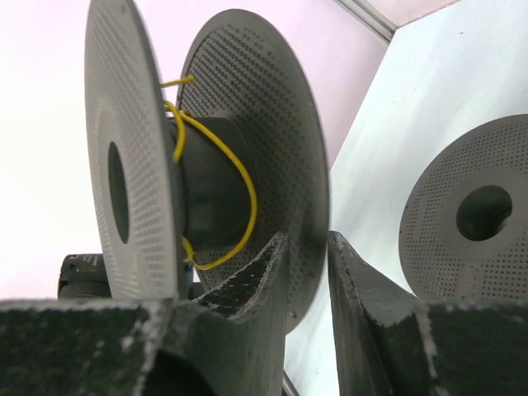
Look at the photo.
In the picture, is the dark grey perforated spool at x=526, y=161 further left or further right than the big spool at x=164, y=200? Answer: Right.
How does the dark grey perforated spool at x=526, y=161 compare with the big spool at x=164, y=200 in distance from the camera? Answer closer or farther. Answer: Farther.
